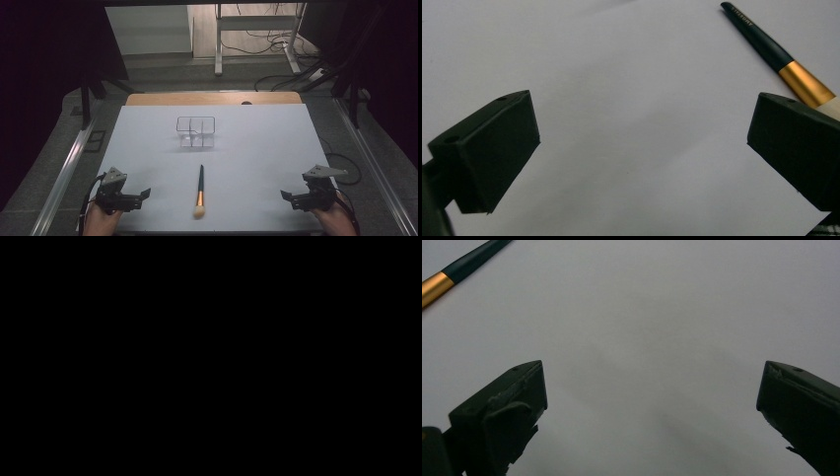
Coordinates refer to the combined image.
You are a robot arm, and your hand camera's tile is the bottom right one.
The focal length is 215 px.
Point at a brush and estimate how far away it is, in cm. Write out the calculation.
Location: (456, 269)
Edges: (456, 260), (468, 276)
Apparent size = sqrt((468 - 456)**2 + (276 - 260)**2) = 20 px
True size ~ 2.2 cm
Depth = focal length * true size / apparent size = 215 * 2.2 / 20 = 23.7 cm
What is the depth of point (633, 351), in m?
0.18
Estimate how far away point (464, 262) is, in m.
0.25
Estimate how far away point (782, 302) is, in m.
0.19
